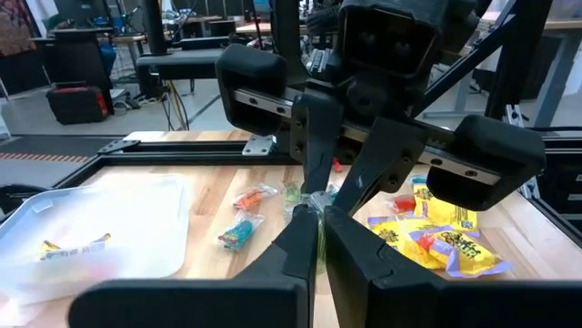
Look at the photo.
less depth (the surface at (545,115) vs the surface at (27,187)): the surface at (27,187)
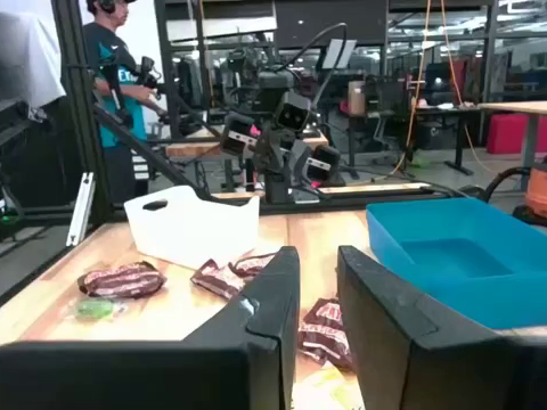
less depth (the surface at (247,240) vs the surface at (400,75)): the surface at (247,240)
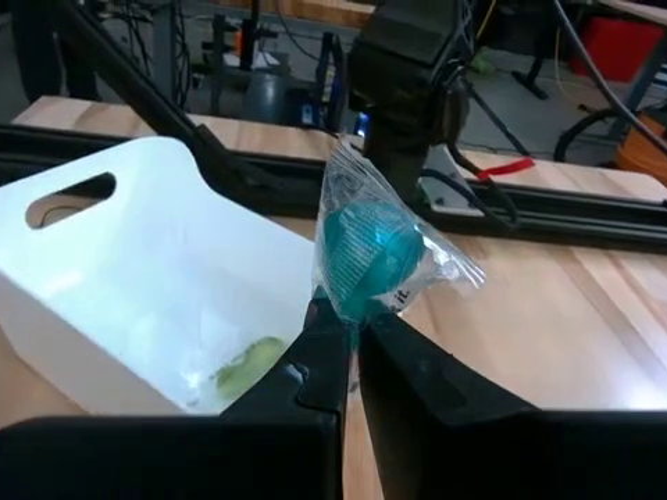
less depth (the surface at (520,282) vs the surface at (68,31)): the surface at (68,31)
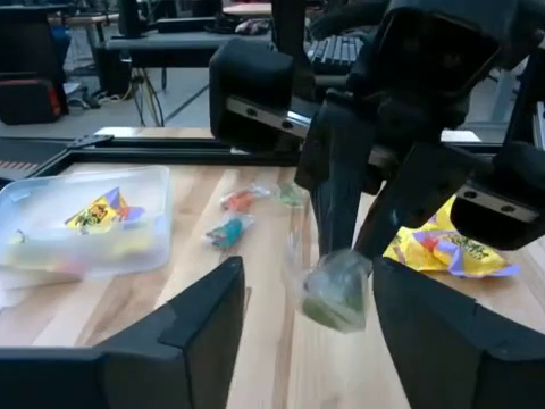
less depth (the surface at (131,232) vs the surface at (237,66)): the surface at (237,66)
